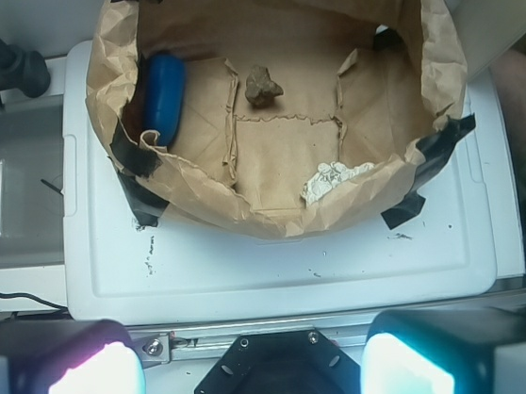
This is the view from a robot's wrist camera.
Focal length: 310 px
What is the Euclidean distance between the black hose located at (6, 65) and the rock located at (262, 86)?
a) 21 inches b) 5 inches c) 11 inches d) 3 inches
Answer: c
Does a 2 inches opening suffice to grasp the rock across its width?
a) Yes b) No
Answer: a
